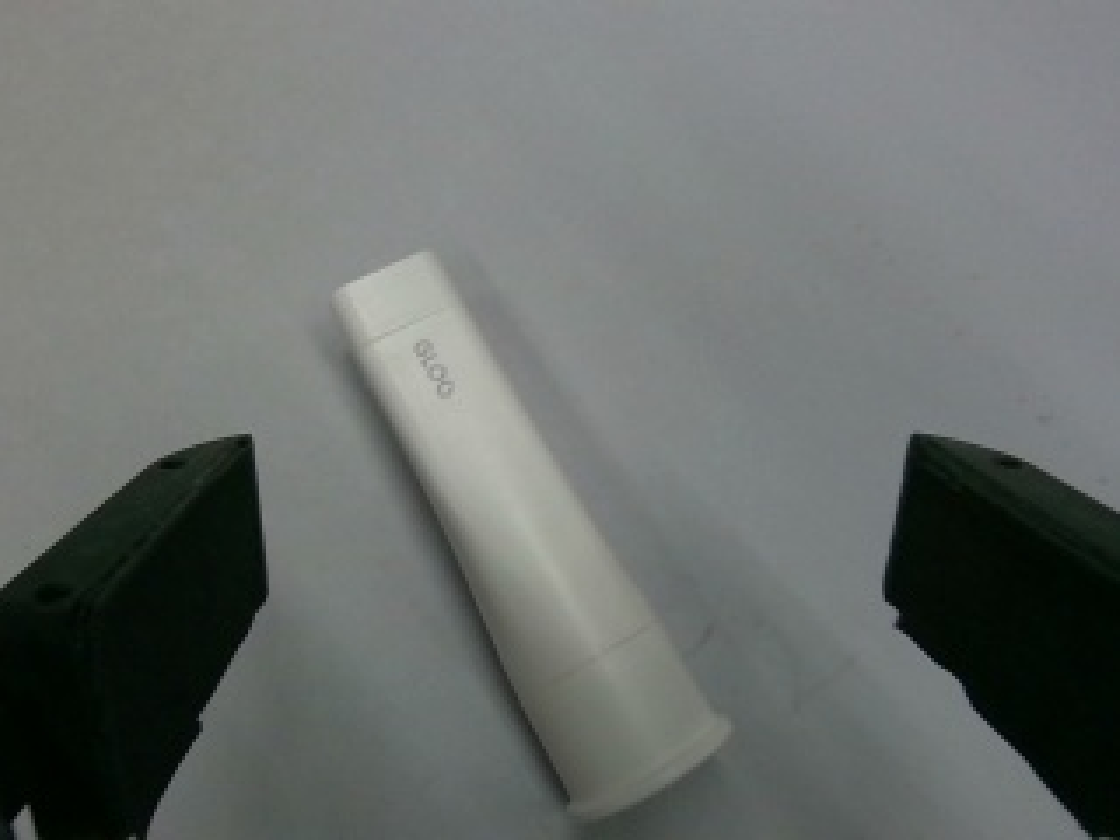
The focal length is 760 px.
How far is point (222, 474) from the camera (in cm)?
8.5
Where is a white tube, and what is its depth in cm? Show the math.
Location: (523, 526)
Endpoints: (408, 256), (660, 787)
Apparent span = sqrt((660 - 408)**2 + (787 - 256)**2) = 588 px
True span ~ 9.8 cm
Depth = focal length * true span / apparent span = 760 * 9.8 / 588 = 12.7 cm
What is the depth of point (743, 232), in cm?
15.6
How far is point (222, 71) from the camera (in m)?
0.161
